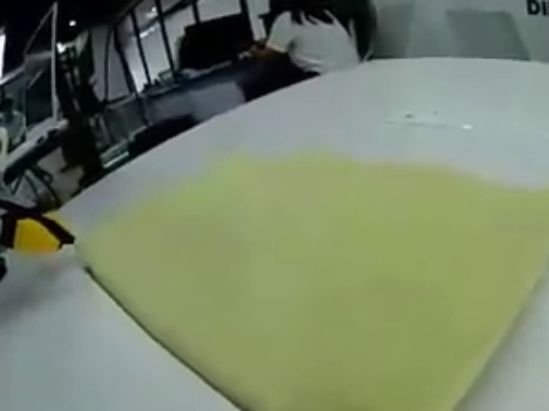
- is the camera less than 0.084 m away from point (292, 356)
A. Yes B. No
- B
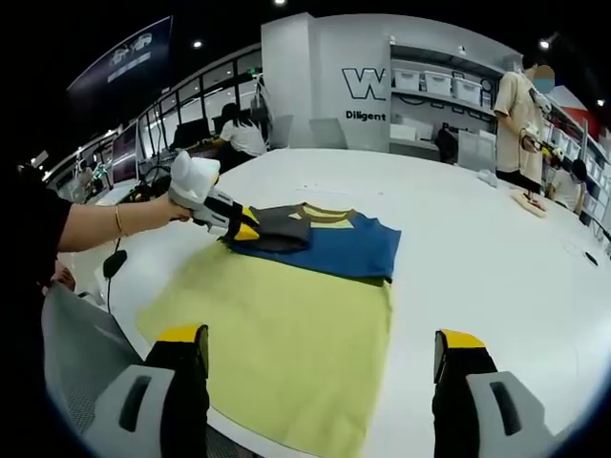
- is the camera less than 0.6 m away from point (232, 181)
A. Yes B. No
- B
